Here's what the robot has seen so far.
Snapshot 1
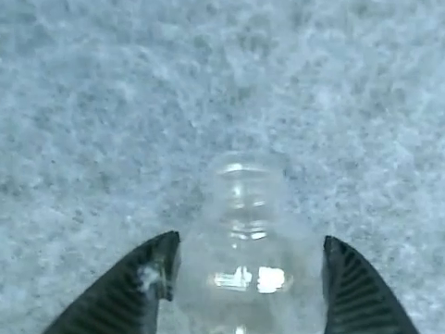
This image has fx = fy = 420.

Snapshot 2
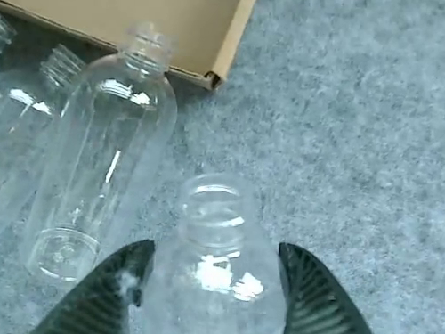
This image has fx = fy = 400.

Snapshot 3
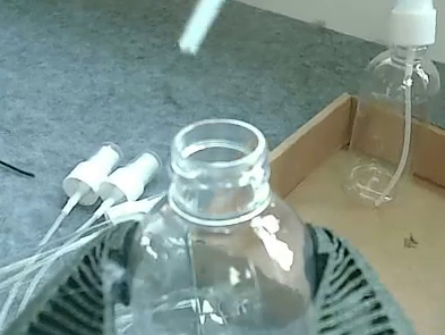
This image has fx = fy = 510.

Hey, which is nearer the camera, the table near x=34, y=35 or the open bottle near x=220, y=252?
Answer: open bottle
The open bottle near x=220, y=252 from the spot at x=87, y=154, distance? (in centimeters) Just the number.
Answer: 26.9
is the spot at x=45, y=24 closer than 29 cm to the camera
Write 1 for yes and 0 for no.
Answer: 0
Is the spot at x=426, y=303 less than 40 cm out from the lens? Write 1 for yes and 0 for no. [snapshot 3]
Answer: 1
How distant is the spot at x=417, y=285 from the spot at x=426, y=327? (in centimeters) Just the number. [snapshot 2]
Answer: 2.3
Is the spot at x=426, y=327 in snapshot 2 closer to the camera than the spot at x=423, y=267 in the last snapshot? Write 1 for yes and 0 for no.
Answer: 1
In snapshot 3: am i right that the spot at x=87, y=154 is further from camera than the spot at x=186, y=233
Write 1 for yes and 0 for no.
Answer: 1
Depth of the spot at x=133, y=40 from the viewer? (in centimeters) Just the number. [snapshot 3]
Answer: 47.9
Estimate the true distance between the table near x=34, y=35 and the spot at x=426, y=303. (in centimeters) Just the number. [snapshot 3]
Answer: 40.8
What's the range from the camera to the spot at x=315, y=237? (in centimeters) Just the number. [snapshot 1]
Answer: 12.4
